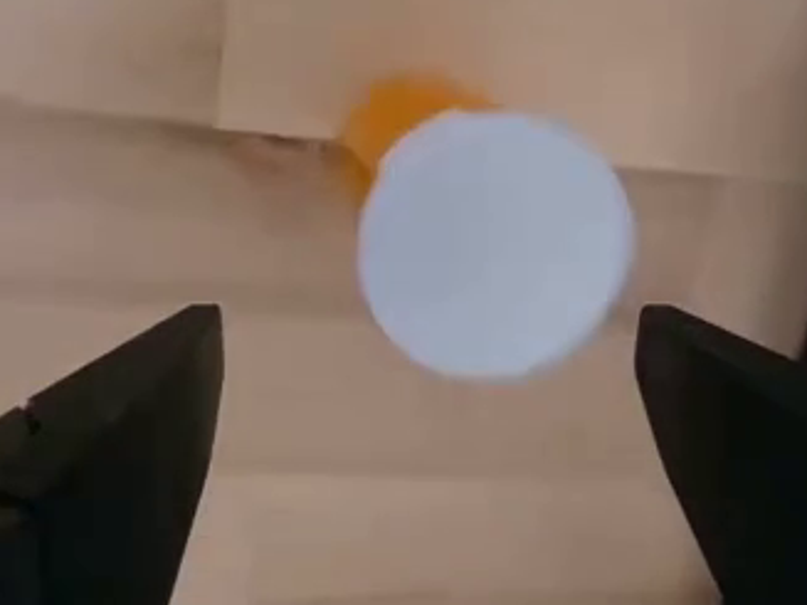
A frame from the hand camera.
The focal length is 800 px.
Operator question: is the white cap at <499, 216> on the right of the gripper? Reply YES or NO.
YES
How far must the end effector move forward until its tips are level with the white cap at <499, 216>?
about 0.8 inches
